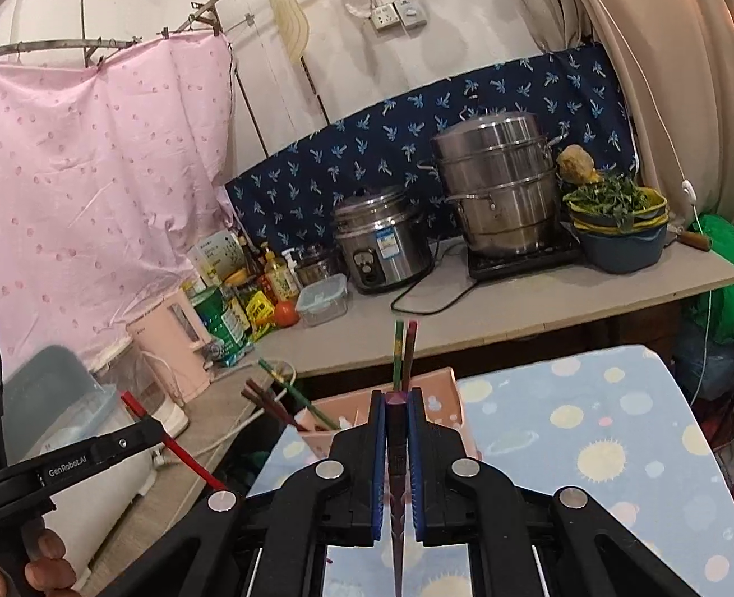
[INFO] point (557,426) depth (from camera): 38 centimetres
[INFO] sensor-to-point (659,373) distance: 36 centimetres
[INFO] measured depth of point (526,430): 40 centimetres
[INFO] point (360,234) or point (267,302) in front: point (360,234)
